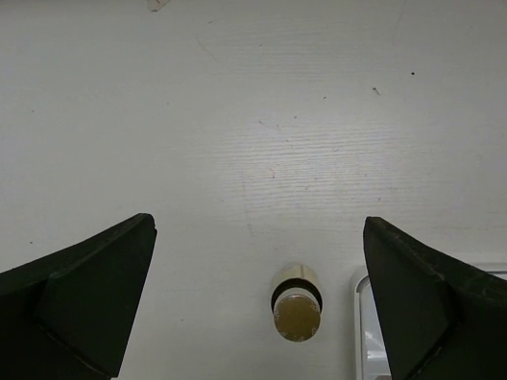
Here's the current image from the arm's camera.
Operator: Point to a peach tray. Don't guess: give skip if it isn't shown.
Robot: skip
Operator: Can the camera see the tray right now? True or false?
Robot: true
